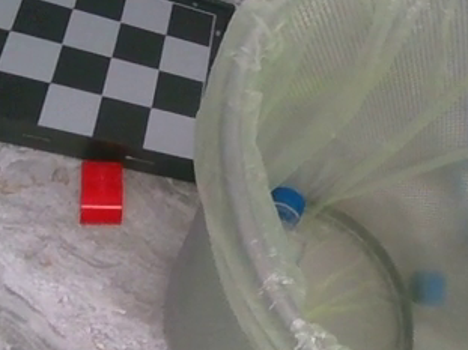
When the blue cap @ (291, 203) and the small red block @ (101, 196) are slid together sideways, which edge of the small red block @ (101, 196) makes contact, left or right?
Right.
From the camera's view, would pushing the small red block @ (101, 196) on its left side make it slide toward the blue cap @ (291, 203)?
Yes.
